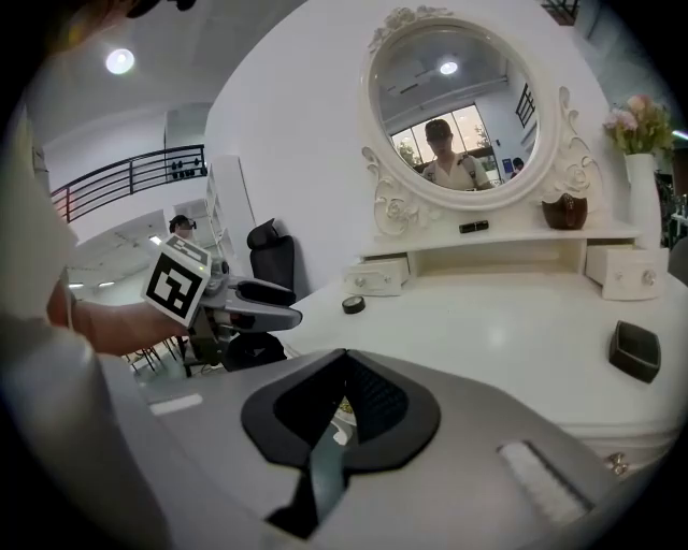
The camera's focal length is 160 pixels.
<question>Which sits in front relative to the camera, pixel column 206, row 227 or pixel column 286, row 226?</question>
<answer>Pixel column 286, row 226.</answer>
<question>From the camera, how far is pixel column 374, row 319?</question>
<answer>It's roughly 28.9cm from the lens.</answer>
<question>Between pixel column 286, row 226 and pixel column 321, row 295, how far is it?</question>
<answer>About 69.8cm.</answer>
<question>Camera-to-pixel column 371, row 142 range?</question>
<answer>Pixel column 371, row 142 sits about 42.6cm away.</answer>
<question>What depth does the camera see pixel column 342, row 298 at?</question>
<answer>It's about 42.5cm away.</answer>
